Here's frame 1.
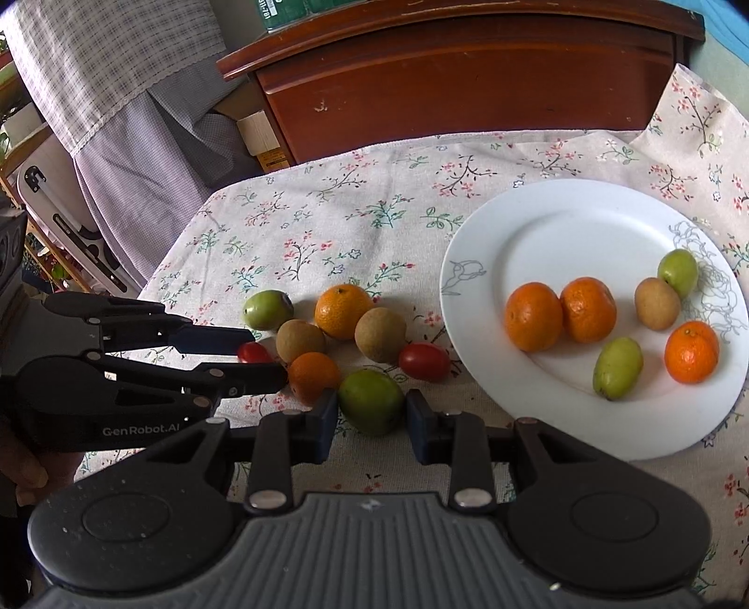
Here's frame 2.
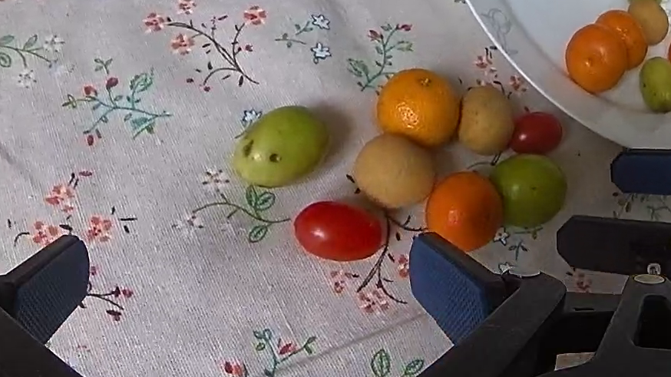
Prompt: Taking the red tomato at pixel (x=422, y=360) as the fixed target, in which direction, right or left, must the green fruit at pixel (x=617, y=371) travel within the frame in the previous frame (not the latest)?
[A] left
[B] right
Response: A

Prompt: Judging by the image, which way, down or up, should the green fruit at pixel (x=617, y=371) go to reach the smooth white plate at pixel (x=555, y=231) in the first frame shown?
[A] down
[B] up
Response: B

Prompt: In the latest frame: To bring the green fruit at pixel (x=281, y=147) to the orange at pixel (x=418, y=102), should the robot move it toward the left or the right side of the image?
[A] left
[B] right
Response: B

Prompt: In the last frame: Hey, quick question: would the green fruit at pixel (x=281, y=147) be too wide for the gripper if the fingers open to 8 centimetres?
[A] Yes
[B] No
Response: B

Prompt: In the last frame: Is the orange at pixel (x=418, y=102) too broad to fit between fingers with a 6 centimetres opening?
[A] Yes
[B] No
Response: B

